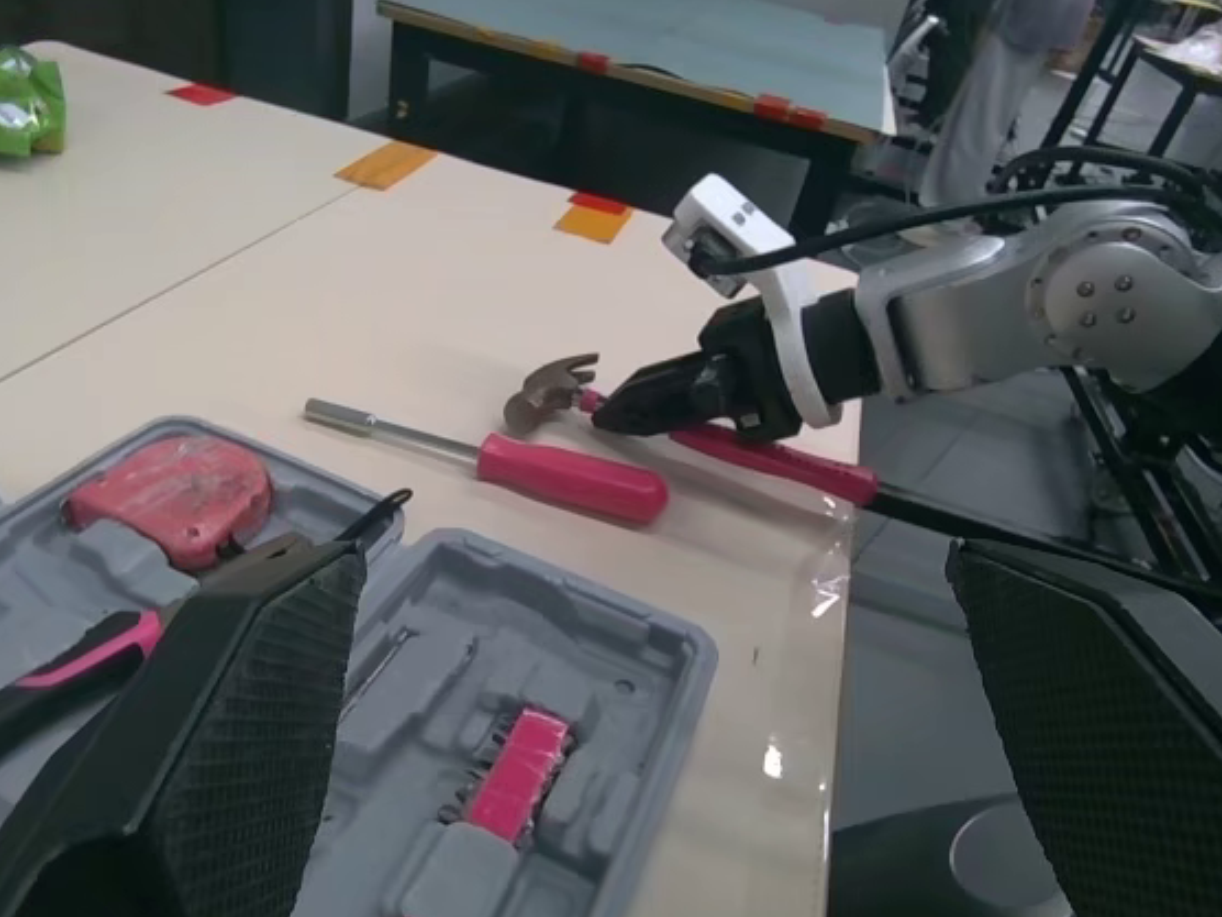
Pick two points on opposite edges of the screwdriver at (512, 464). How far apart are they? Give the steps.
True size ≈ 17.2 cm
Endpoints: (306, 413), (666, 503)
Size in the image = √((666 − 306)² + (503 − 413)²) = 371 px
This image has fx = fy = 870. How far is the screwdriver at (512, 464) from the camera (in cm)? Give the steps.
Depth = focal length × true size / size in the image = 870 × 17.2 / 371 = 40.3 cm
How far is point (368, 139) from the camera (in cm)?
74.3
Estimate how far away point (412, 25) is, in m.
1.295
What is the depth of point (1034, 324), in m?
0.335
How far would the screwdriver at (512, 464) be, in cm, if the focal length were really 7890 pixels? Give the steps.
Depth = focal length × true size / size in the image = 7890 × 17.2 / 371 = 365.8 cm
